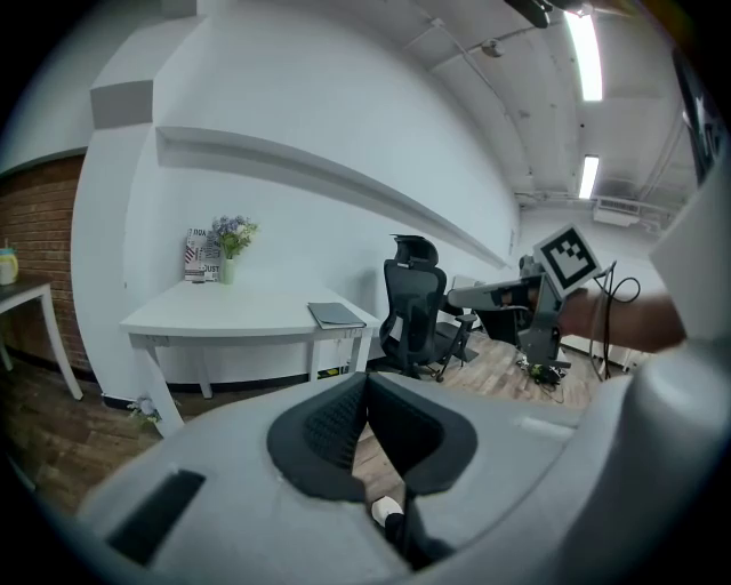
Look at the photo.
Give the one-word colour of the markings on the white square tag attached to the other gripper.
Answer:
Black
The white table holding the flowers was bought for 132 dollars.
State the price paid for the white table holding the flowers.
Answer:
132 dollars
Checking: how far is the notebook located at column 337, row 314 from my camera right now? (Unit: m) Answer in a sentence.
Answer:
From where the picture was taken, the notebook located at column 337, row 314 is about 0.592m away.
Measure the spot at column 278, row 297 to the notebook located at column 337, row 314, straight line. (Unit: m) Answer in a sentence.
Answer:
distance from the spot at column 278, row 297 to the notebook located at column 337, row 314 is roughly 0.310m
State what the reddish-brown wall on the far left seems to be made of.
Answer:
It seems to be made of brick.
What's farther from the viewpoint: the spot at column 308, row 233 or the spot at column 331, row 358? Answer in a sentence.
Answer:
Seen from the camera, of the spot at column 308, row 233 and the spot at column 331, row 358 the further one is the spot at column 331, row 358.
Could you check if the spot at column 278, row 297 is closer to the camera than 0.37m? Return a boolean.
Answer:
False
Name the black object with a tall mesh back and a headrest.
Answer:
It is an office chair.
